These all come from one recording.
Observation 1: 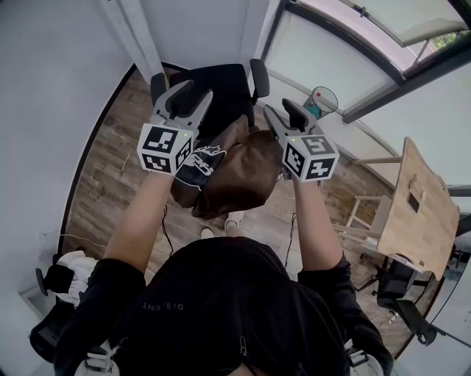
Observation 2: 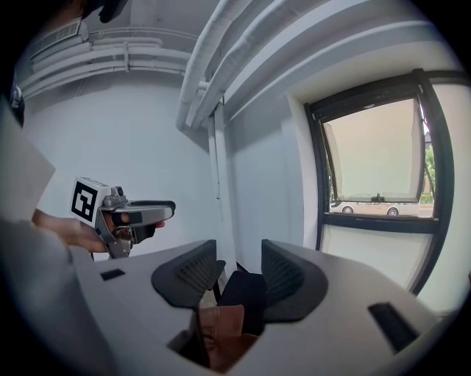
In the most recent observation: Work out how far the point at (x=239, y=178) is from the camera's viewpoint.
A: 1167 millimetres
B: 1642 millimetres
A
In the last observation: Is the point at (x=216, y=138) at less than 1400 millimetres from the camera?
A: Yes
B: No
A
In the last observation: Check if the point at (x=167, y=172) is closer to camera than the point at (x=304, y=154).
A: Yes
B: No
B
